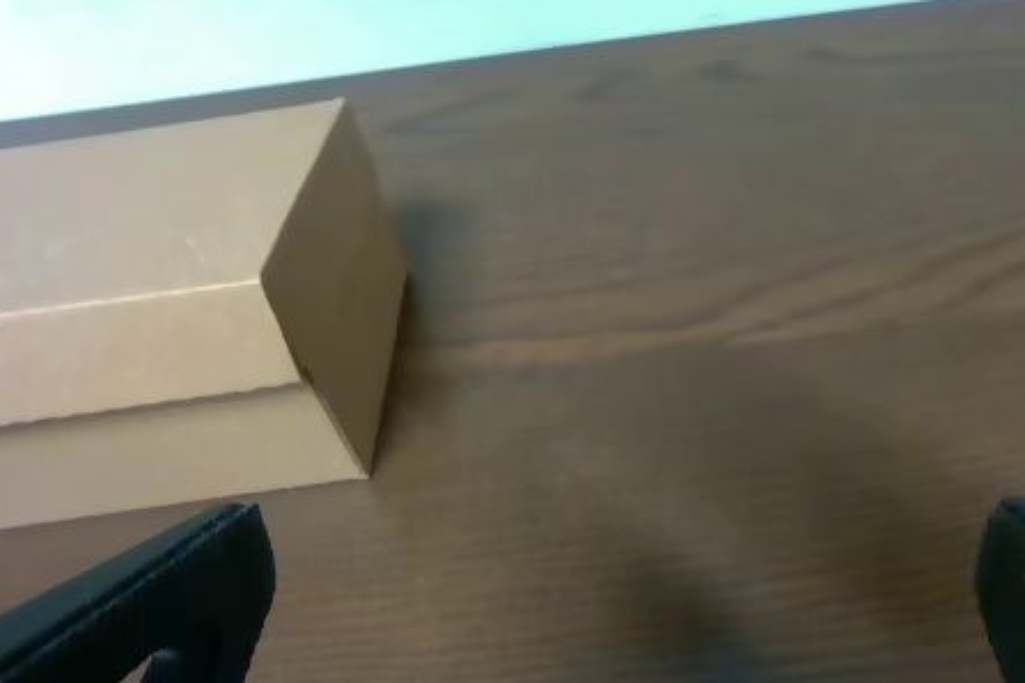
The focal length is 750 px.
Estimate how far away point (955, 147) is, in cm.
43.2
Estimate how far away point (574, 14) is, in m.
0.59
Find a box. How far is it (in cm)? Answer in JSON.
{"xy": [150, 276], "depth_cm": 23.2}
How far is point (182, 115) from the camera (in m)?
0.58
